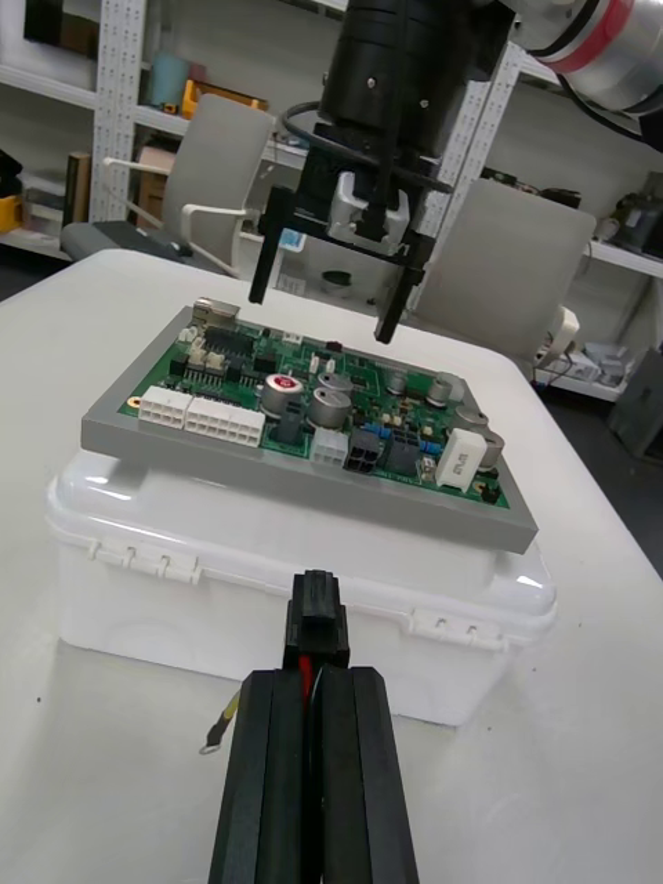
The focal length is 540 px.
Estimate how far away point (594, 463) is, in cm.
241.6
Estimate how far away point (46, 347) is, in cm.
55.1
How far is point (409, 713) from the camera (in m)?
0.297
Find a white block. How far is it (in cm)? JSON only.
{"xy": [462, 459], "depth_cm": 23.0}
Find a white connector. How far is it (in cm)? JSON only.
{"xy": [162, 406], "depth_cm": 22.2}
